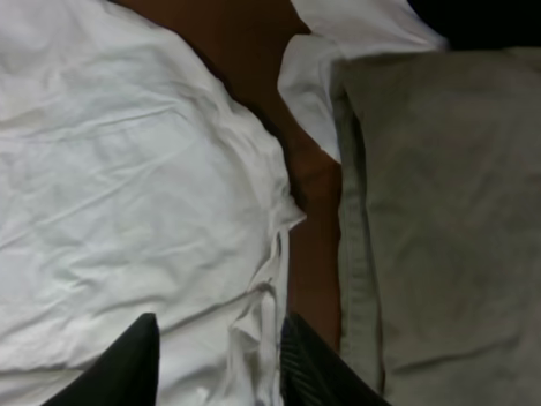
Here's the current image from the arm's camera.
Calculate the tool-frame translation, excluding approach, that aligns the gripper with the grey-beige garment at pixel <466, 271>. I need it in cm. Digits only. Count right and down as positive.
(+15.3, +6.3)
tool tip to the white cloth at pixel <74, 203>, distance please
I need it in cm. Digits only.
24.1
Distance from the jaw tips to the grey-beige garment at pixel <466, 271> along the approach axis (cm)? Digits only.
12.4
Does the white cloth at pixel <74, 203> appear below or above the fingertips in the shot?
above
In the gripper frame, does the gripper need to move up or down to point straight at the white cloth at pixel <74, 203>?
down
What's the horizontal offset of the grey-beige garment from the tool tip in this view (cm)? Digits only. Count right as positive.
+15.3
